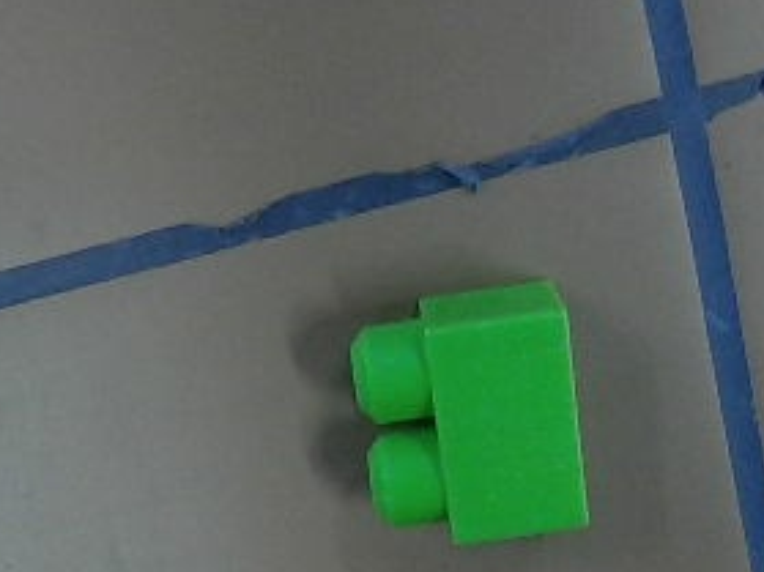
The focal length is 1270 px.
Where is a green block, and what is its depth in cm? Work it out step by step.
Location: (477, 373)
Edge pixels: (453, 295), (486, 539)
Apparent size = √((486 - 453)² + (539 - 295)²) = 246 px
True size ≈ 6.7 cm
Depth = focal length · true size / apparent size = 1270 · 6.7 / 246 = 34.6 cm
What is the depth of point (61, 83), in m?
0.34
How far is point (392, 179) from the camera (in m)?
0.35
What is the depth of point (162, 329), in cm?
35.8
